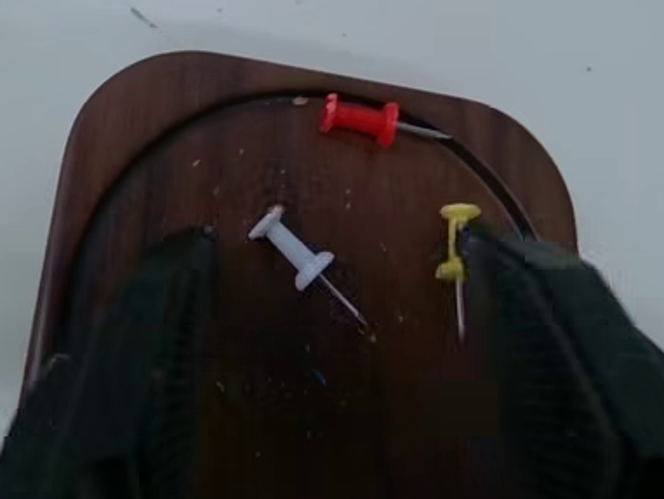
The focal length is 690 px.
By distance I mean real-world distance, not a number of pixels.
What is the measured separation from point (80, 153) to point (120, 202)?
0.034 feet

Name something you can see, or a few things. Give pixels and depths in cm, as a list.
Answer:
- reddish-brown tray (103, 153): 10.9 cm
- red pushpin (358, 120): 12.4 cm

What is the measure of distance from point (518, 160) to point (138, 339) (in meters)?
0.089

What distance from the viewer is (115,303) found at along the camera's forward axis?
8.7 cm

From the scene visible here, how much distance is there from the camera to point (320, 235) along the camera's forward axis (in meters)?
0.120

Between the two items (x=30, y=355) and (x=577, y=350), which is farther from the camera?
(x=30, y=355)

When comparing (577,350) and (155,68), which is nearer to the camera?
(577,350)

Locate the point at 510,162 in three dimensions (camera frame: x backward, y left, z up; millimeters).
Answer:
(-136, -34, 17)

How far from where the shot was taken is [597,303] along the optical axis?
0.077 meters

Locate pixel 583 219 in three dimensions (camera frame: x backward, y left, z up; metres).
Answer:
(-0.153, -0.054, 0.007)

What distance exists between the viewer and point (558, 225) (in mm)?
137

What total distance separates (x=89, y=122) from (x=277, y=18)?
0.049 metres

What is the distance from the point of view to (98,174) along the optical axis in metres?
0.108

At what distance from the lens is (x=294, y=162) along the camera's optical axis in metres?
0.121

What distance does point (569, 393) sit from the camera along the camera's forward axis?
0.235ft

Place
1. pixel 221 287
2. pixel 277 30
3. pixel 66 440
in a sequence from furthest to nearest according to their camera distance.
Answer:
pixel 277 30 → pixel 221 287 → pixel 66 440

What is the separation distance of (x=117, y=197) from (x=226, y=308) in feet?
0.083

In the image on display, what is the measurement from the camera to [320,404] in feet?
0.370
